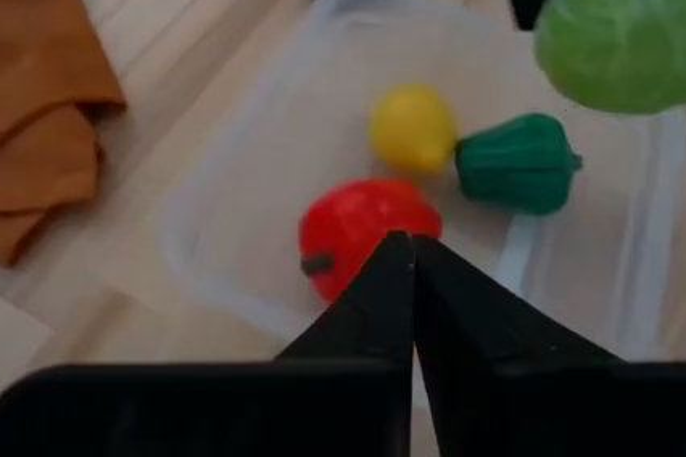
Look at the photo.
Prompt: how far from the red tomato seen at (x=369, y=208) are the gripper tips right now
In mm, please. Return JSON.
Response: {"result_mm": 97}

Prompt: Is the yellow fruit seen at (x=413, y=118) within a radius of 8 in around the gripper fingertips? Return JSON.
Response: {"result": true}

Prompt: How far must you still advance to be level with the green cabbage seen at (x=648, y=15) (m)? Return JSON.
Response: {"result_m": 0.017}

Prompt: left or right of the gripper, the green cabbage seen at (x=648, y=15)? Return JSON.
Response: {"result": "right"}

